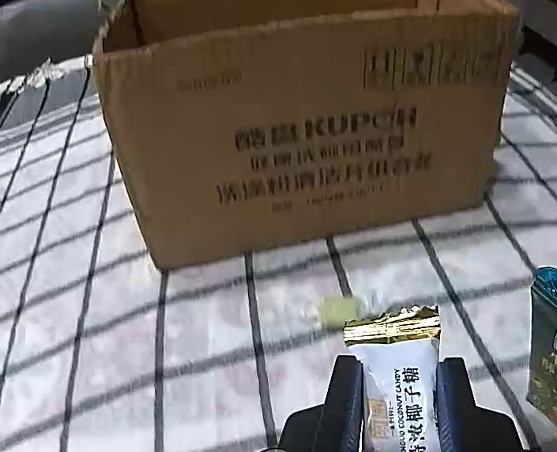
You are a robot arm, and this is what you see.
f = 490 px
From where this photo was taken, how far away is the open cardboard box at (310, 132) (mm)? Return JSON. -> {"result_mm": 264}
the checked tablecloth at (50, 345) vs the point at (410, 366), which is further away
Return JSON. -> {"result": "checked tablecloth at (50, 345)"}
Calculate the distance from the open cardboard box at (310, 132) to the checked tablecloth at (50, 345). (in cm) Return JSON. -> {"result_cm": 21.2}
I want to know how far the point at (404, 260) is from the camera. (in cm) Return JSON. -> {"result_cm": 30.4}
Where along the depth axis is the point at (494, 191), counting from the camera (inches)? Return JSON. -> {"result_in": 13.6}
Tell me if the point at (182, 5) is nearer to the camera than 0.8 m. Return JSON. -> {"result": true}
